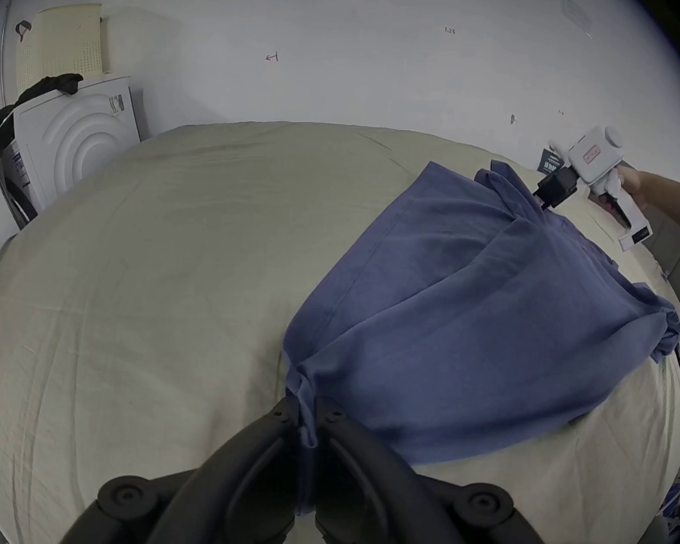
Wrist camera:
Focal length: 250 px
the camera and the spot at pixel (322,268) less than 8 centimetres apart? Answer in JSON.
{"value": false}
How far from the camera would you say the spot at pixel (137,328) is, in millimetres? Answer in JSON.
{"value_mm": 128}
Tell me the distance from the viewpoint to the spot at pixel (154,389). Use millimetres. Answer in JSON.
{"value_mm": 101}
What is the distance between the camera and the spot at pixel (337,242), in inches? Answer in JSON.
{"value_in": 8.3}
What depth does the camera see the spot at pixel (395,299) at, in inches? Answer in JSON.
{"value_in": 6.5}
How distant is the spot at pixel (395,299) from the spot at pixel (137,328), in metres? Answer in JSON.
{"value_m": 0.182}
